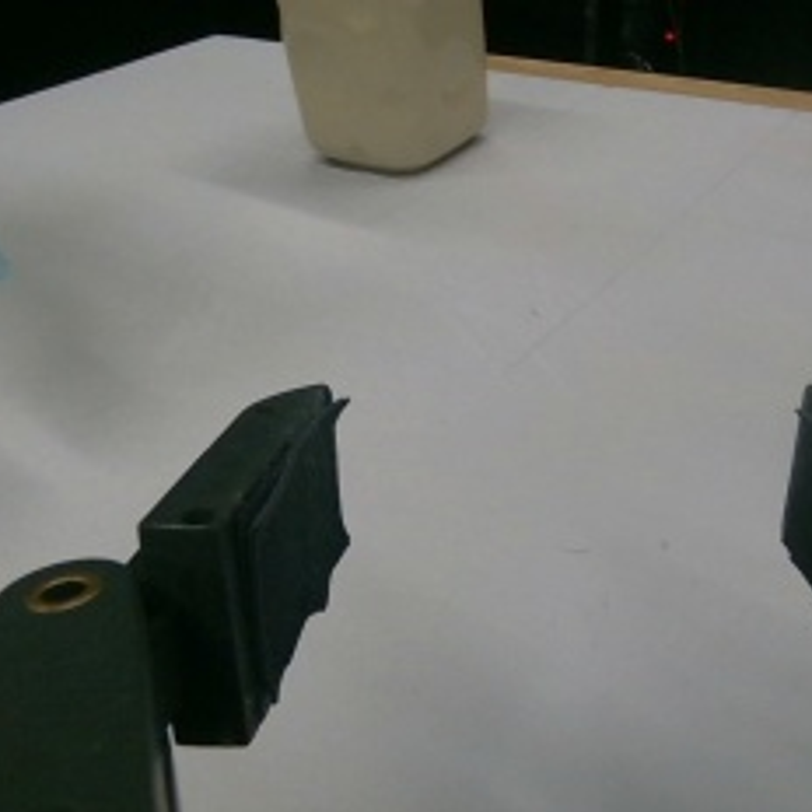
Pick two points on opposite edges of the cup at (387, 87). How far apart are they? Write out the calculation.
Physical span ≈ 9.4 cm
Edges: (295, 87), (484, 87)
Span in the image = 484 − 295 = 189 px
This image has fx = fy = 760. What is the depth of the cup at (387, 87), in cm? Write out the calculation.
Depth = focal length × physical span / span in the image = 760 × 9.4 / 189 = 37.8 cm
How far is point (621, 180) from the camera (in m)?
0.359
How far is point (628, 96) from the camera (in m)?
0.454
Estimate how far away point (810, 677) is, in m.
0.157
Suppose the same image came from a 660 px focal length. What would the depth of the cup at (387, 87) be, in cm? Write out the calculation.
Depth = focal length × physical span / span in the image = 660 × 9.4 / 189 = 32.8 cm
